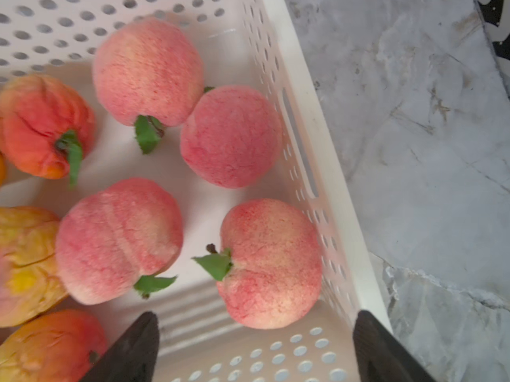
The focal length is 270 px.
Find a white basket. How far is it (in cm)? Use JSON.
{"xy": [33, 23], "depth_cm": 16.9}
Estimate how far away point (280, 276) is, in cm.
14.6
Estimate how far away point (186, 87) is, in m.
0.176
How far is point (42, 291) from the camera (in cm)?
16.2
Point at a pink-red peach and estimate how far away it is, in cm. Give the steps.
Pixel: (120, 232)
Edge pixels: (95, 194), (138, 279)
Apparent size = √((138 − 95)² + (279 − 194)²) = 95 px
Actual size ≈ 5.4 cm
Depth = focal length × actual size / apparent size = 270 × 5.4 / 95 = 15.3 cm
